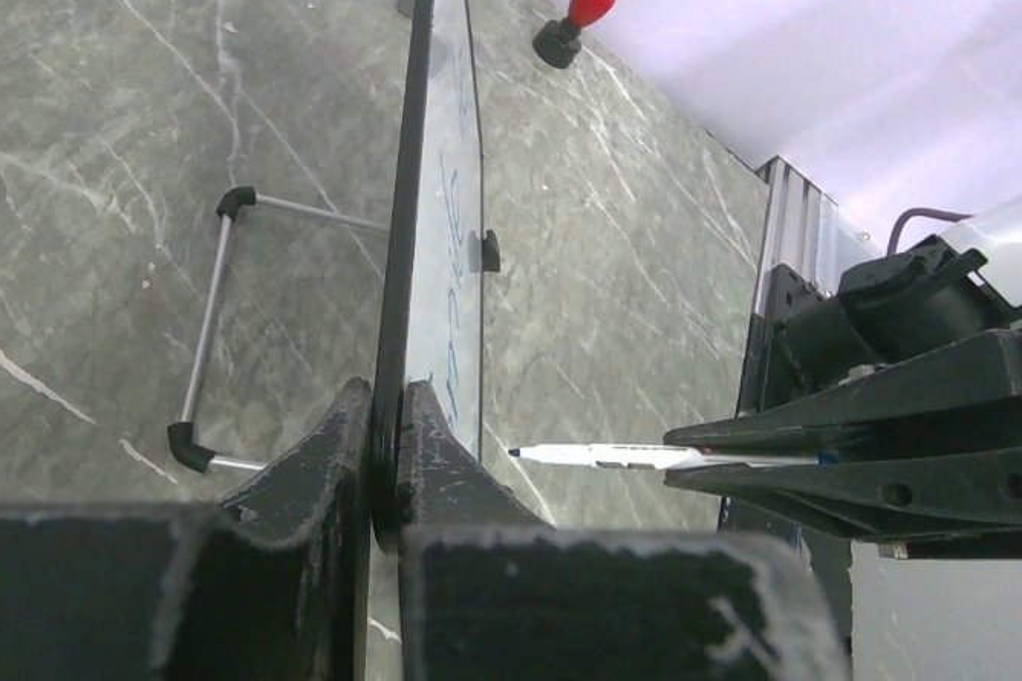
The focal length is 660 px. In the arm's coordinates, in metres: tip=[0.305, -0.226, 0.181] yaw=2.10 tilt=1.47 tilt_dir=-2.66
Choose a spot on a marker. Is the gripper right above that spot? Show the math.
Marker: at (582, 455)
Going straight down, the gripper lands at: (393, 395)
Error right in the picture ≈ 0.122 m
Error up in the picture ≈ 0.035 m (as if seen from straight overhead; perspective puts the point's pixel below the landing spot)
Picture right, in the arm's axes = (cos(yaw), sin(yaw)) = (cos(2.10), sin(2.10)) = (-0.505, 0.863)
Picture up, in the arm's axes = (-sin(yaw), cos(yaw)) = (-0.863, -0.505)
Move = error right · picture right + error up · picture up = 0.122 · (-0.505, 0.863) + 0.035 · (-0.863, -0.505) = (-0.092, 0.088) m
Goal = tip + move = (0.305, -0.226) + (-0.092, 0.088) = (0.213, -0.138) m
Distance to move = √((-0.092)² + 0.088²) = 0.127 m
Lined up (within 0.02 m)? 0.127 ≥ 0.02, so no
